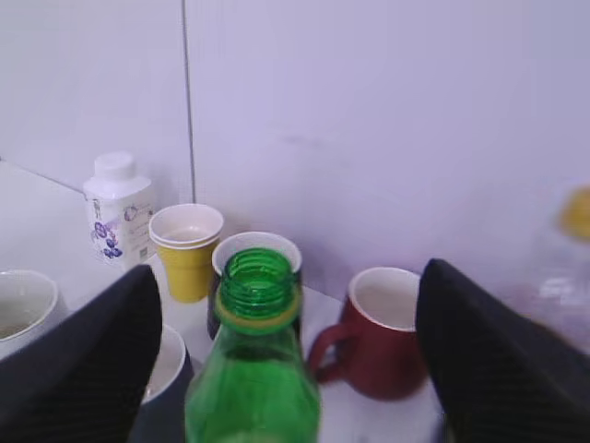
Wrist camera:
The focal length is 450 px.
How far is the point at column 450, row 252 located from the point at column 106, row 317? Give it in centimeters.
About 36.6 cm.
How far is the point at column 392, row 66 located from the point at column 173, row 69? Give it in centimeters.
About 23.5 cm.
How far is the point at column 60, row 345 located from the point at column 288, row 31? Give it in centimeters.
About 36.1 cm.
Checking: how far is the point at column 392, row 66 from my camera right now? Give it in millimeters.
About 365 mm.
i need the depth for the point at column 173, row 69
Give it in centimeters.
About 47.6 cm.
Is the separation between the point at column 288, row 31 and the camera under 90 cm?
Yes.
